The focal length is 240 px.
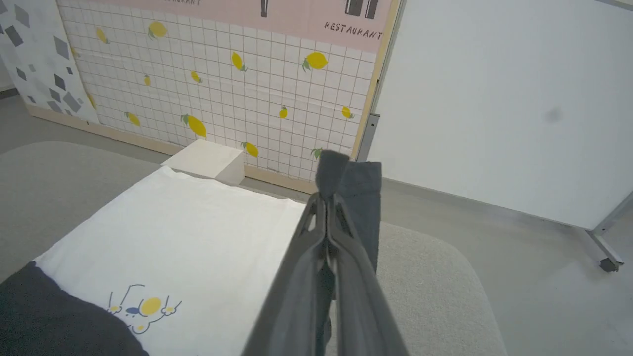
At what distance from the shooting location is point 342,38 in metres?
0.68

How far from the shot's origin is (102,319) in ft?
0.90

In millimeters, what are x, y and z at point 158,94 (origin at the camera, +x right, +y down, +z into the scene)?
(-608, -319, 936)

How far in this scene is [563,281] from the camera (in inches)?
34.09

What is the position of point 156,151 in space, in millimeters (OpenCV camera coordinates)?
(-733, -116, 1115)

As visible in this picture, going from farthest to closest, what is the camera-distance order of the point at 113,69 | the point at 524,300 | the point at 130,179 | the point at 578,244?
the point at 578,244, the point at 113,69, the point at 524,300, the point at 130,179

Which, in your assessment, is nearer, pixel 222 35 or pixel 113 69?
pixel 222 35

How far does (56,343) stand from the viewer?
244mm

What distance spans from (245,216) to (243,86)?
558mm

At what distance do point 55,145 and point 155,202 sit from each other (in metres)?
0.35

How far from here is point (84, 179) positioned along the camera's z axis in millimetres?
458

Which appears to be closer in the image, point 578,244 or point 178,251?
point 178,251

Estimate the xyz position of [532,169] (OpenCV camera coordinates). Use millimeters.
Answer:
(820, -26, 901)

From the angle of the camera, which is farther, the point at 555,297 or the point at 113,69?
the point at 113,69

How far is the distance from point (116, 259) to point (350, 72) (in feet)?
2.27

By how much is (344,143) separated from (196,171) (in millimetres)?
520

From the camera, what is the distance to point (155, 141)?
1078 mm

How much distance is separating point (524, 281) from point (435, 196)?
428 millimetres

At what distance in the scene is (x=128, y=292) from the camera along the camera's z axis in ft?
1.00

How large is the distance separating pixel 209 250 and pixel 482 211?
47.95 inches

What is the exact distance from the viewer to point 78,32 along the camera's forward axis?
86.6cm

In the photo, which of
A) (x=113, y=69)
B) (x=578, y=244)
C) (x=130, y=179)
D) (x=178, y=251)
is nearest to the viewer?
(x=178, y=251)

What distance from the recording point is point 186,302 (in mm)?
307
